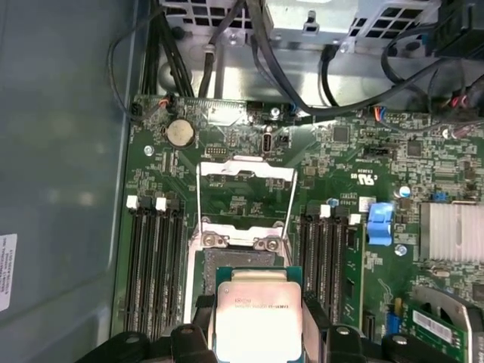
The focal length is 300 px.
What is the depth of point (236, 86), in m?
0.248
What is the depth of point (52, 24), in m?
0.134
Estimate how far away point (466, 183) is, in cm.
22.9
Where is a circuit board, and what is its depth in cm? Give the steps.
Pixel: (349, 164)
Endpoints: (122, 218), (420, 221)
Size in pixels = sqrt((420 - 122)^2 + (221 - 218)^2) = 298 px
Real size: about 22.4 cm
Distance = focal length * real size / size in pixels = 300 * 22.4 / 298 = 22.6 cm
